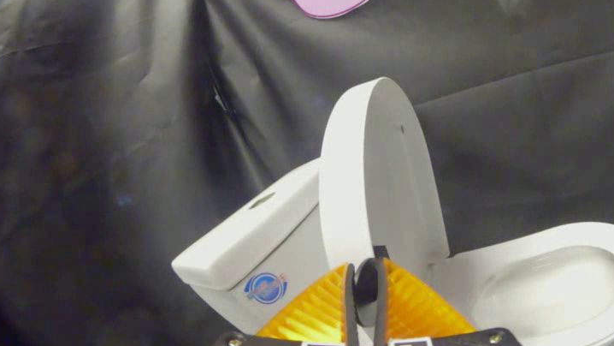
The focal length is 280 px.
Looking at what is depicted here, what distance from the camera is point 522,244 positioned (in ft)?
1.318

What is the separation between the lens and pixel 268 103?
2.473ft

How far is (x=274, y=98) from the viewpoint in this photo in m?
0.771

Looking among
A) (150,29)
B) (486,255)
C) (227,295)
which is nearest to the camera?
(227,295)

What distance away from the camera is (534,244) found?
377 mm

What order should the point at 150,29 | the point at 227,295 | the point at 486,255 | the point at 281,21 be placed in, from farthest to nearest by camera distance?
the point at 281,21 → the point at 150,29 → the point at 486,255 → the point at 227,295

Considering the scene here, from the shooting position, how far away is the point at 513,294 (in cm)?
35.8

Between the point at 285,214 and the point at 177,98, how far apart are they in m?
0.451

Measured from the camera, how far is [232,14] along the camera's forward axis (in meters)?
0.719

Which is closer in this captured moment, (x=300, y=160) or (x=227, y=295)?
(x=227, y=295)

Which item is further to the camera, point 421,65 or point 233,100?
point 233,100

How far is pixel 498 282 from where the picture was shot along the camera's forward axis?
39.2cm

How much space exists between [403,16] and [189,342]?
3.454 feet

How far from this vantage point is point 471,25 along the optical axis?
481 millimetres

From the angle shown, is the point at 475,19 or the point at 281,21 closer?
the point at 475,19

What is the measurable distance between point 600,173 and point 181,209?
1.046 metres

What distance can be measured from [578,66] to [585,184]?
0.369 m

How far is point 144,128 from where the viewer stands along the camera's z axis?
0.543 metres

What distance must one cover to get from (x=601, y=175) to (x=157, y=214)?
3.614 ft

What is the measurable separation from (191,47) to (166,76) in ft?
0.417

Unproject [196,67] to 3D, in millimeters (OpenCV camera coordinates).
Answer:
(-303, -303, 646)

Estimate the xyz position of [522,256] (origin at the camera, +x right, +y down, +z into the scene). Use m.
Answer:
(0.383, 0.187, 0.381)

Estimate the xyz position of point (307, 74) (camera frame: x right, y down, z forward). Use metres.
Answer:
(-0.008, -0.317, 0.747)
